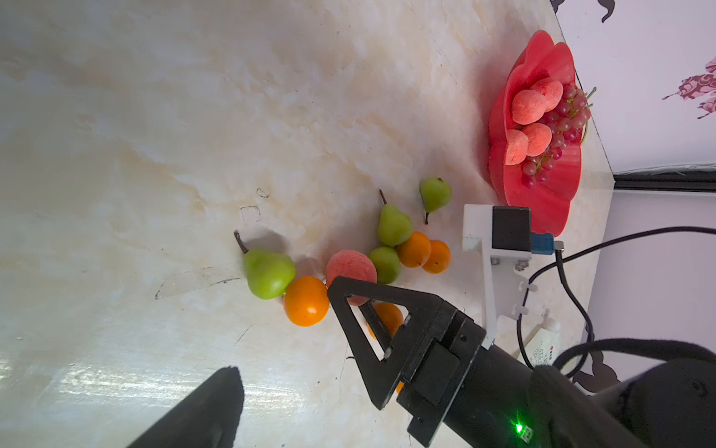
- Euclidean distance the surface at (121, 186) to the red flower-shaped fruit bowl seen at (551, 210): 49.2 cm.
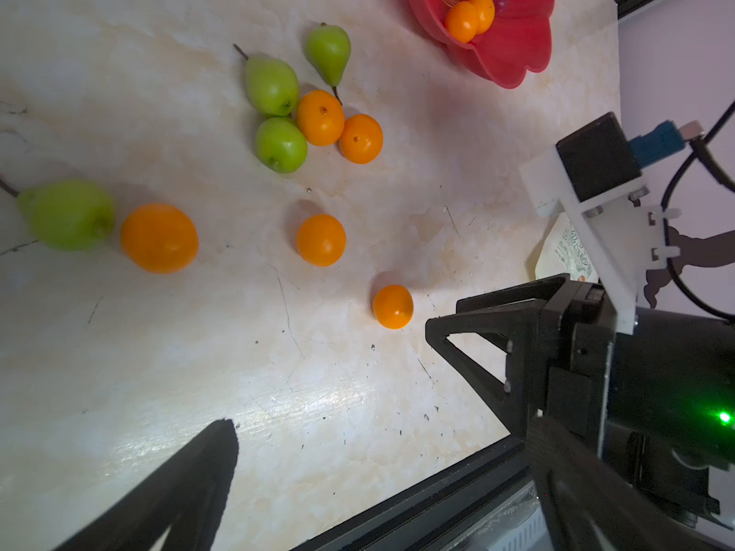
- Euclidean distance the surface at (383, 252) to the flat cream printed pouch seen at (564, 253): 29.8 cm.
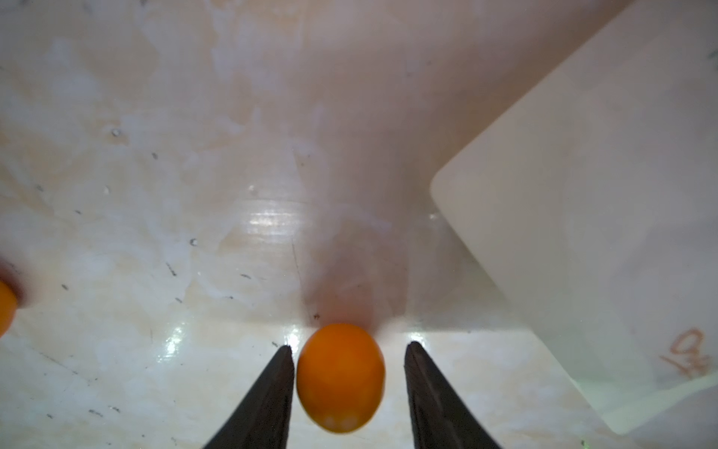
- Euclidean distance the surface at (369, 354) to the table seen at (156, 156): 9.5 cm.
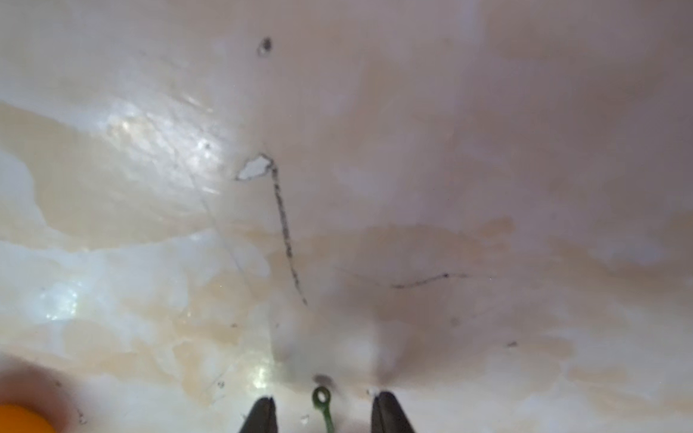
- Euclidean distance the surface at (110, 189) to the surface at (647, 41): 9.8 cm.
